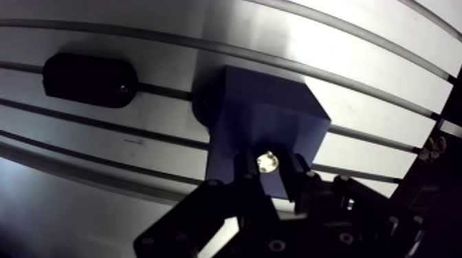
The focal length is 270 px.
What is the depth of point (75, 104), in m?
0.244
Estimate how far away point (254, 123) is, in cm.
17.2
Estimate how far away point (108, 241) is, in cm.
34.2
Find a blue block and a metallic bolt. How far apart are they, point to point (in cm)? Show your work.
Blue block: pixel (265, 123), depth ≈ 17.2 cm
Metallic bolt: pixel (267, 161), depth ≈ 18.1 cm
Gap across the image ≈ 2.6 cm
Depth gap = 18.1 - 17.2 = 0.9 cm
Distance = √(gap across the image² + depth gap²) = √(2.6² + 0.9²) = 2.8 cm
